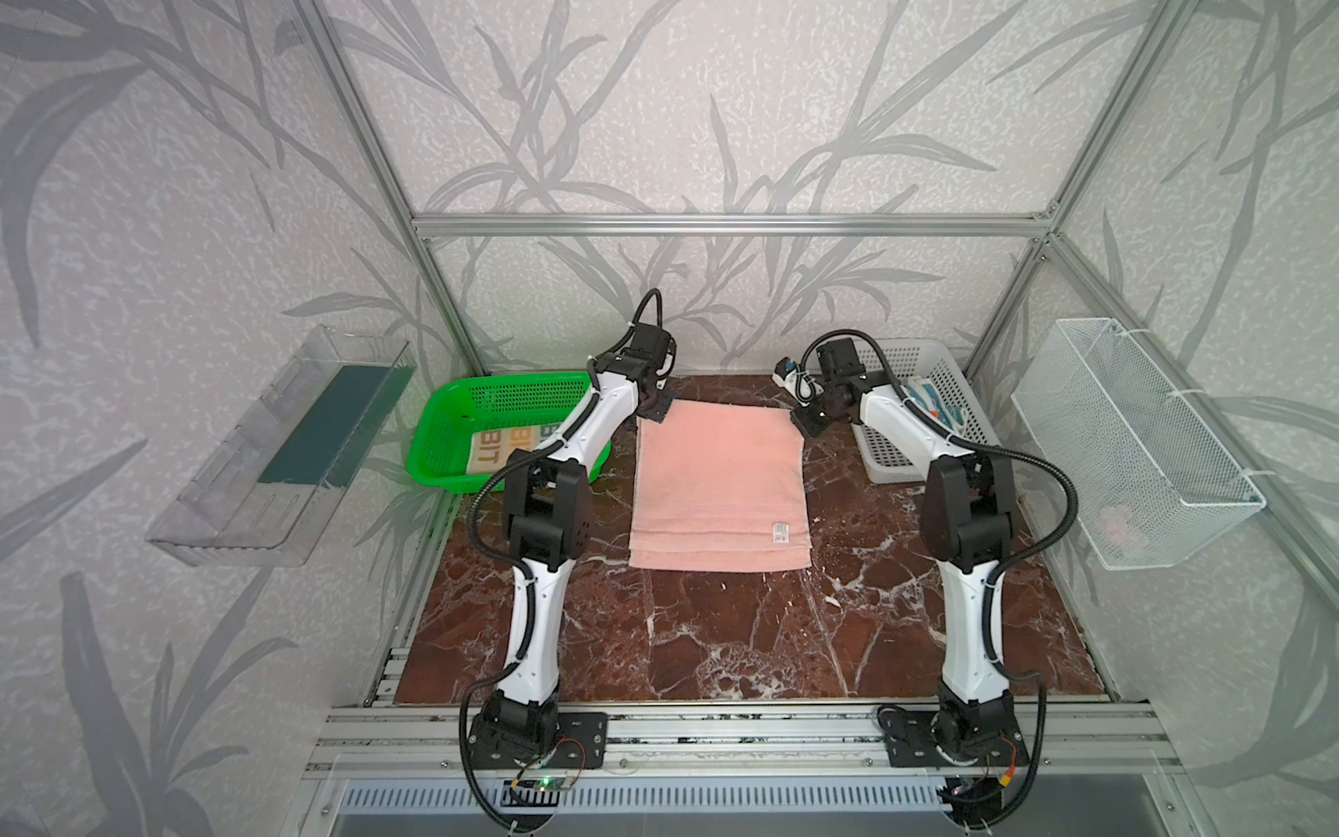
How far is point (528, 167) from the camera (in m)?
0.90
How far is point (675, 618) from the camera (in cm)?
86.8
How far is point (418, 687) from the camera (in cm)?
80.5
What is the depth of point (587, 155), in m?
0.89
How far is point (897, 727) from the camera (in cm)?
75.8
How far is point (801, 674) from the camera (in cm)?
81.6
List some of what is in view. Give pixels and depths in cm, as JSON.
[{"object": "white wire mesh basket", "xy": [1123, 481], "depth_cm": 80.7}, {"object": "aluminium cage frame", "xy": [428, 229], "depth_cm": 95.5}]
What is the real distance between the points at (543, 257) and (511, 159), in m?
0.19
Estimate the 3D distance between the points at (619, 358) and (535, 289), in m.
0.45
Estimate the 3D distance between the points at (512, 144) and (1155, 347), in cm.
106.3
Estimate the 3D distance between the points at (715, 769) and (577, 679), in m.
0.25
